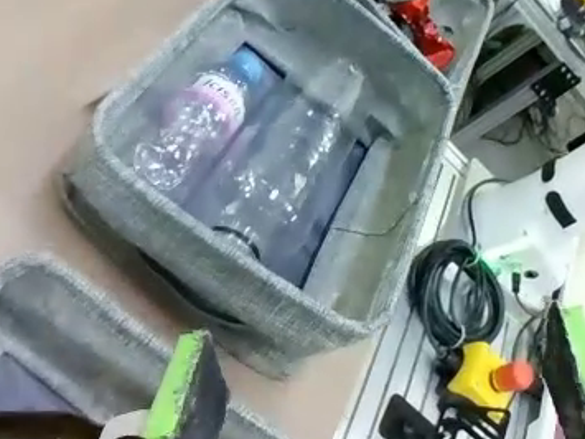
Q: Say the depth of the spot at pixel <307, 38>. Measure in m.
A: 0.552
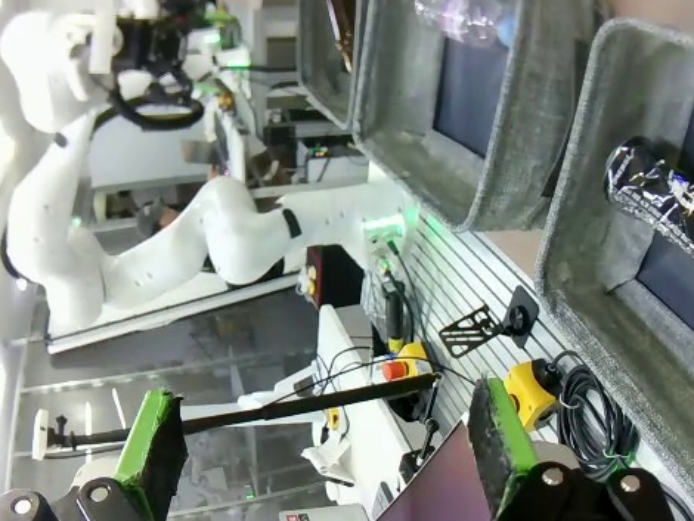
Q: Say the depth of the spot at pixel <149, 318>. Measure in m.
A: 3.301
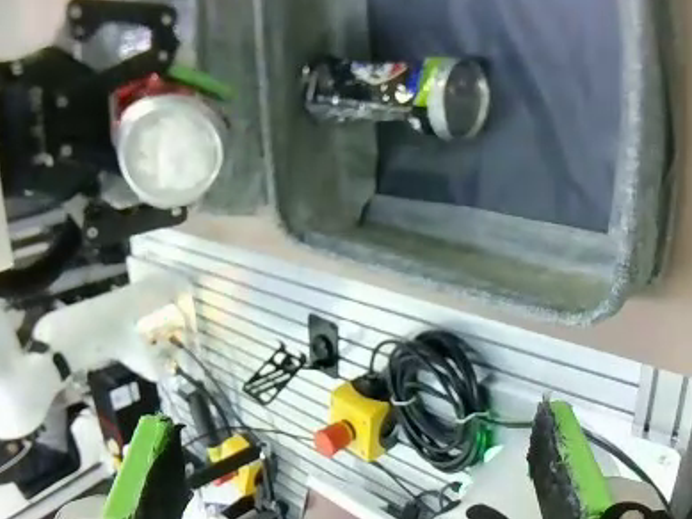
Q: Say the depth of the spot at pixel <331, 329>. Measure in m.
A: 0.850
